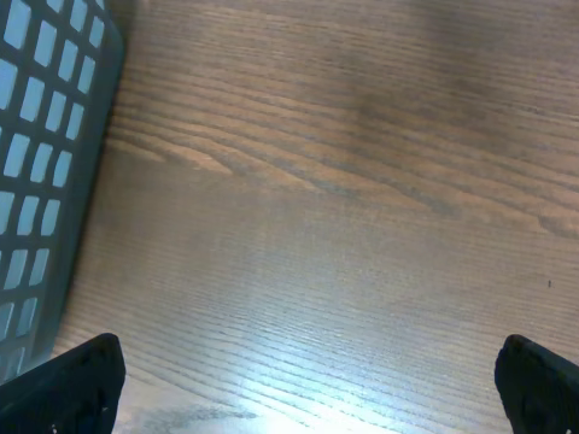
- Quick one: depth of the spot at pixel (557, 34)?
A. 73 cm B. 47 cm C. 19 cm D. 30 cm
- D
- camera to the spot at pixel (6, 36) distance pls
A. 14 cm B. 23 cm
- B
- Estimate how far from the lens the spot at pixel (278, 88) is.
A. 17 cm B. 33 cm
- B
